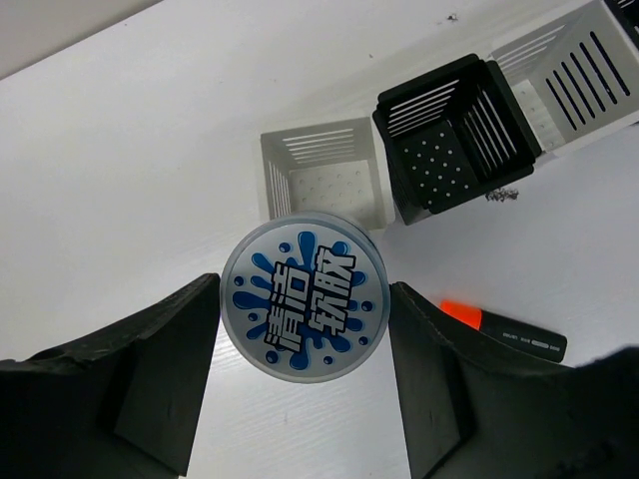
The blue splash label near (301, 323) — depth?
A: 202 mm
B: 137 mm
B
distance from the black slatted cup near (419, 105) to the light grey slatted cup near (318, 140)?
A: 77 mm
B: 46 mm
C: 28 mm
A
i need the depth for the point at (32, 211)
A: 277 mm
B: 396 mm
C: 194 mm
B
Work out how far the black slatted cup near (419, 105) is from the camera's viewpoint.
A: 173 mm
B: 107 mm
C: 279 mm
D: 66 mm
C
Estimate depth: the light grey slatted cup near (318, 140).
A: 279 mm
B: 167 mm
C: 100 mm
A
